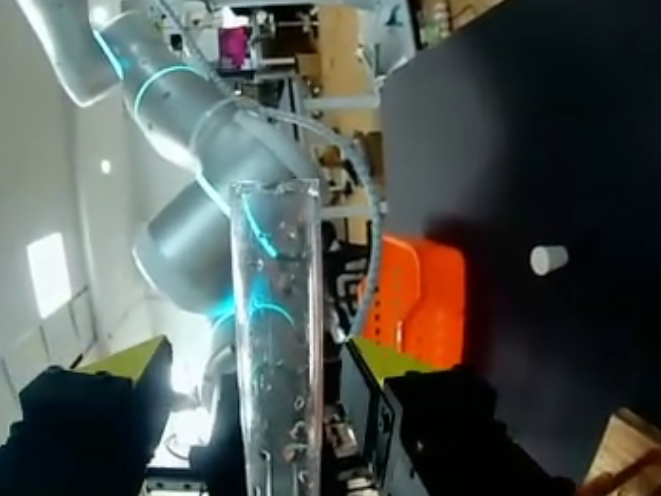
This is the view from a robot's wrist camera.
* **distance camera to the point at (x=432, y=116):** 48.2 centimetres
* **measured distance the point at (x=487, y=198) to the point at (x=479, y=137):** 6.2 centimetres
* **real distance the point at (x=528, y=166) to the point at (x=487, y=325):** 17.7 centimetres
